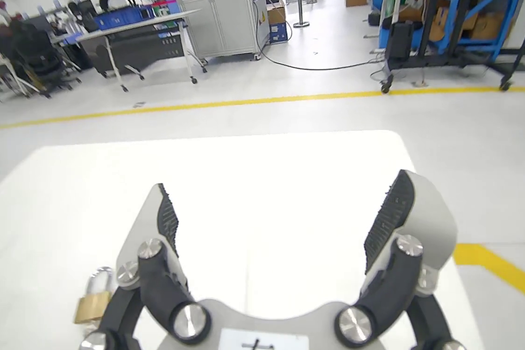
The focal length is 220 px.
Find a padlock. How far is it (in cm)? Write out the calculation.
Location: (92, 306)
Endpoints: (84, 323), (109, 267)
Apparent size = √((109 - 84)² + (323 - 267)²) = 61 px
Real size ≈ 7.7 cm
Depth = focal length · real size / apparent size = 220 · 7.7 / 61 = 27.8 cm
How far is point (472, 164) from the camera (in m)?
1.259
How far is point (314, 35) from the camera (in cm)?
366.9
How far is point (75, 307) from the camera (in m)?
0.284
